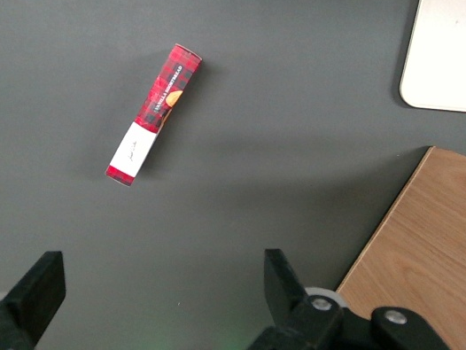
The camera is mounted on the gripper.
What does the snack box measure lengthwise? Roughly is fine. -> 211 millimetres
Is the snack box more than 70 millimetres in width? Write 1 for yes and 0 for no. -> 0
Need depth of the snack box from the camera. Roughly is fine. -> 468 millimetres
